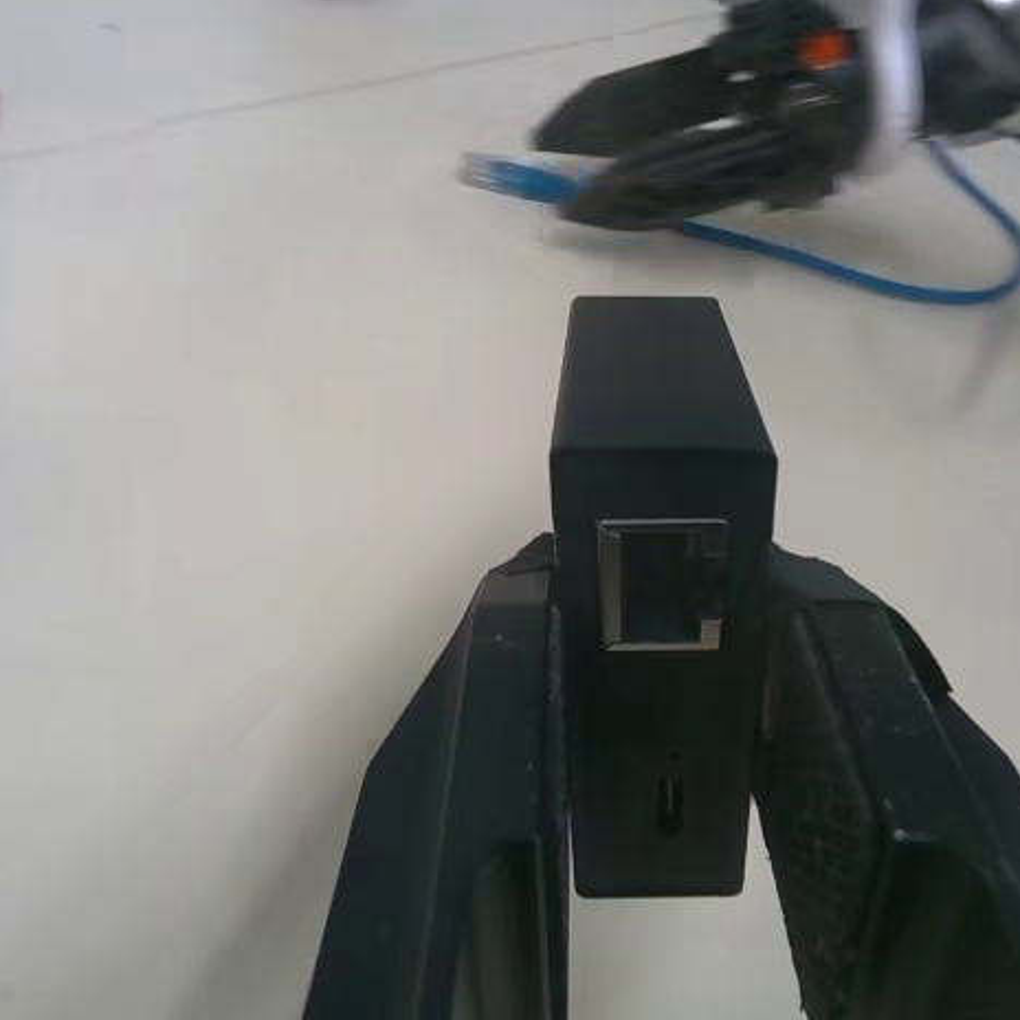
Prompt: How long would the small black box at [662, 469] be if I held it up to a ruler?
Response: 7.0 centimetres

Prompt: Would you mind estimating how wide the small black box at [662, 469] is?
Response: 1.8 centimetres

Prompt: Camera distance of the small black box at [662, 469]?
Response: 7.6 centimetres

